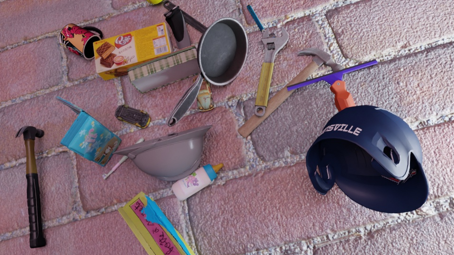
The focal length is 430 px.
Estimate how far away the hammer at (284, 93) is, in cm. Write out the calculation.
Edges: (237, 130), (333, 61)
Real size across the line of sight ≈ 32.4 cm
Size in pixels = √((333 - 237)² + (130 - 61)²) = 118 px
Distance = focal length · real size / size in pixels = 430 · 32.4 / 118 = 118.1 cm
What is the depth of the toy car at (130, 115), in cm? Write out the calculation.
Edges: (116, 109), (150, 122)
Real size across the line of sight ≈ 10.3 cm
Size in pixels = √((150 - 116)² + (122 - 109)²) = 36 px
Distance = focal length · real size / size in pixels = 430 · 10.3 / 36 = 123.0 cm
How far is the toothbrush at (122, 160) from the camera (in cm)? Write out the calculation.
Edges: (103, 178), (143, 138)
Real size across the line of sight ≈ 15.9 cm
Size in pixels = √((143 - 103)² + (178 - 138)²) = 57 px
Distance = focal length · real size / size in pixels = 430 · 15.9 / 57 = 119.9 cm
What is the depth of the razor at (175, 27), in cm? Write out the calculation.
Edges: (171, 8), (184, 47)
Real size across the line of sight ≈ 12.5 cm
Size in pixels = √((184 - 171)² + (47 - 8)²) = 41 px
Distance = focal length · real size / size in pixels = 430 · 12.5 / 41 = 131.1 cm
